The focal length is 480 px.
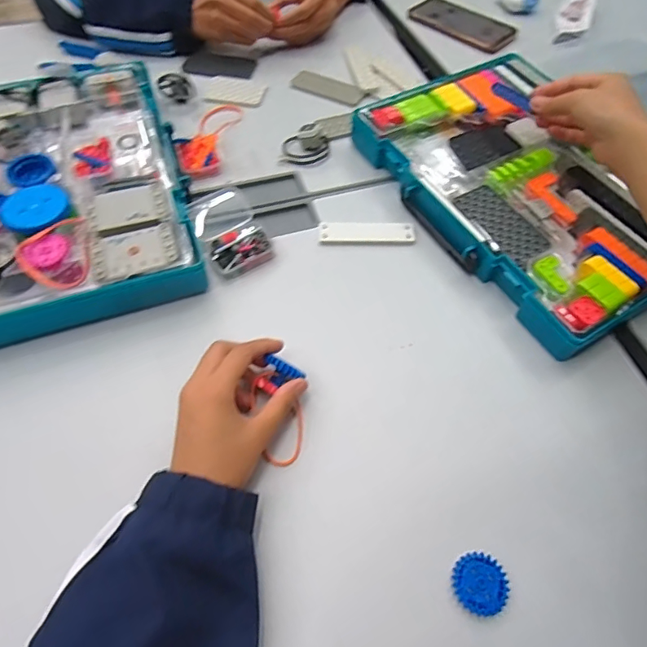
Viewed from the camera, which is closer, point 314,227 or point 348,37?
point 314,227

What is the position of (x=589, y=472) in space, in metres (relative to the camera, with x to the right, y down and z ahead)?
(0.212, 0.118, 0.383)

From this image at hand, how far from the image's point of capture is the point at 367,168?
1.864 feet

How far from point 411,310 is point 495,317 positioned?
0.264 ft

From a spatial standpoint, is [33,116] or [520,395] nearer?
[520,395]

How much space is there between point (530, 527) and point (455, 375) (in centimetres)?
13.2

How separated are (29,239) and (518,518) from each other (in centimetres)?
48.3

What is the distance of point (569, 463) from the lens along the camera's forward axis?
0.388 m

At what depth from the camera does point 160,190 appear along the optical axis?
489 mm

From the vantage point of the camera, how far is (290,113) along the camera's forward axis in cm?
62.3

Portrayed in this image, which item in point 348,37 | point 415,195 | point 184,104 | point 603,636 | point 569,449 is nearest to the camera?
point 603,636

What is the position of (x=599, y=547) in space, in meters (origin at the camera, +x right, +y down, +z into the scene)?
(0.202, 0.164, 0.353)

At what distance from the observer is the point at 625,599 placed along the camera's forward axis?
1.084 ft

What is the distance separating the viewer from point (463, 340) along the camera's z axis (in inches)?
17.48

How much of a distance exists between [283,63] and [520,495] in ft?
2.075

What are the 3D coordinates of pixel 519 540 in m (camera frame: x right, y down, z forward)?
(0.149, 0.165, 0.366)

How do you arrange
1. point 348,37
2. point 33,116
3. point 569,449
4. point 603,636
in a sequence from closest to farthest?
1. point 603,636
2. point 569,449
3. point 33,116
4. point 348,37

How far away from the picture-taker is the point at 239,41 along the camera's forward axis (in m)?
0.680

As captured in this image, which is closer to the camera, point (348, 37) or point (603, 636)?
point (603, 636)

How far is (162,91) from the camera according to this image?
624 mm

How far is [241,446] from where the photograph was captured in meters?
0.347

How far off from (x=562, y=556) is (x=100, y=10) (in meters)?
0.833

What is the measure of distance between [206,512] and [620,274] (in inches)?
16.11
